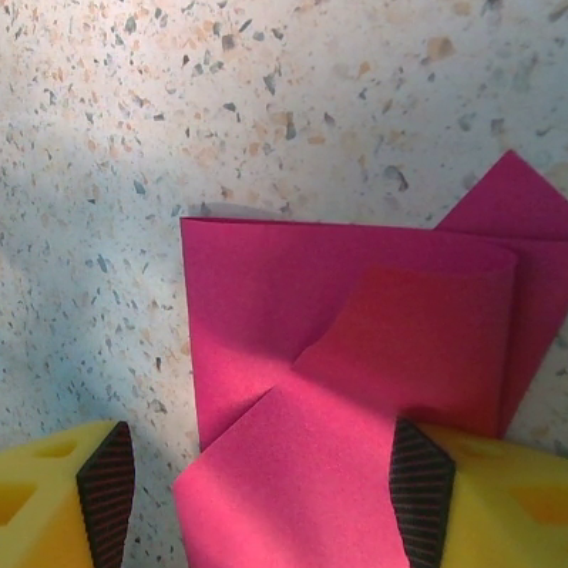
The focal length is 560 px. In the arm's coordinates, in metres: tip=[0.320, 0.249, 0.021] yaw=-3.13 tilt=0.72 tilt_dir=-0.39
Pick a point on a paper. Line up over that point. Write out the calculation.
Paper: at (330, 329)
Spot straight below the gripper: (312, 417)
Error right in the image ≈ 0.004 m
Error up in the image ≈ 0.018 m
Image right, in the arm's axes = (cos(yaw), sin(yaw)) = (cos(-3.13), sin(-3.13)) = (-1.000, -0.012)
Image up, in the arm's axes = (-sin(yaw), cos(yaw)) = (0.012, -1.000)
Move = error right × image right + error up × image up = 0.004 × (-1.000, -0.012) + 0.018 × (0.012, -1.000) = (-0.004, -0.018) m
Goal = tip + move = (0.320, 0.249) + (-0.004, -0.018) = (0.316, 0.231) m
Distance to move = √((-0.004)² + (-0.018)²) = 0.018 m
Lined up before moving (within 0.02 m)? 0.018 < 0.02, so yes
